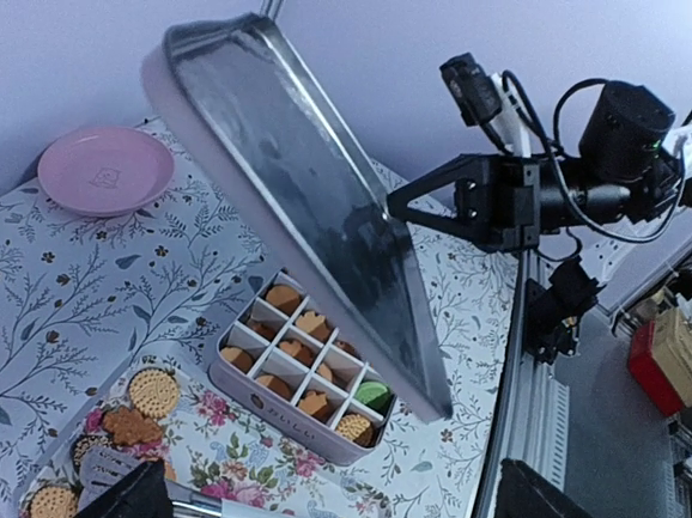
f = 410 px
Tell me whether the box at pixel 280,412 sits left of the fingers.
Yes
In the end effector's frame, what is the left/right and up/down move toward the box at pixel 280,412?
Left: 0.048 m, then down: 0.176 m
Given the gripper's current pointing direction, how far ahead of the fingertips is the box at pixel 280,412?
About 0.212 m
